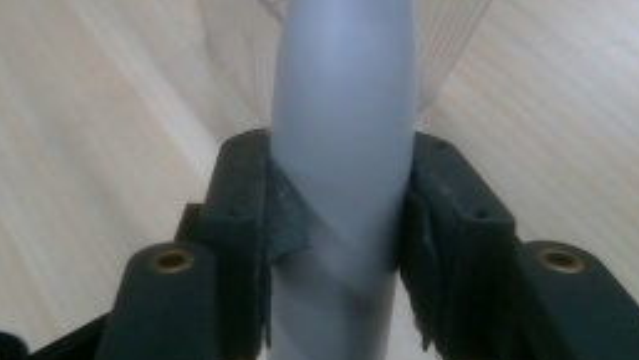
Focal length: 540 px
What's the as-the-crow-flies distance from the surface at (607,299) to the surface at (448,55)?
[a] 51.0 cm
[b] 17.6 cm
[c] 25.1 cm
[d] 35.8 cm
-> [b]
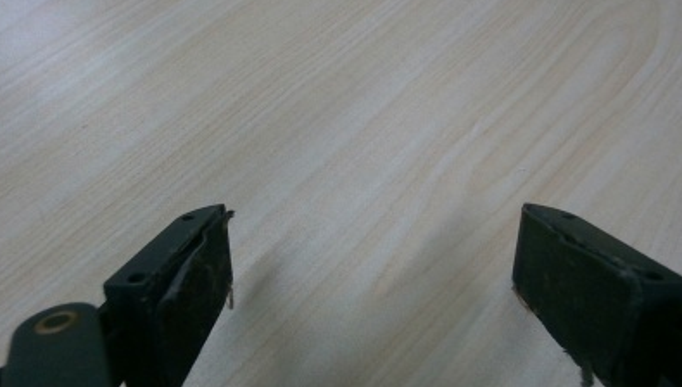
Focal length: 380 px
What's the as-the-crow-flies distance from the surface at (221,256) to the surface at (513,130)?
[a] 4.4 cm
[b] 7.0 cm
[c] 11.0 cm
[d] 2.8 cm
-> [c]
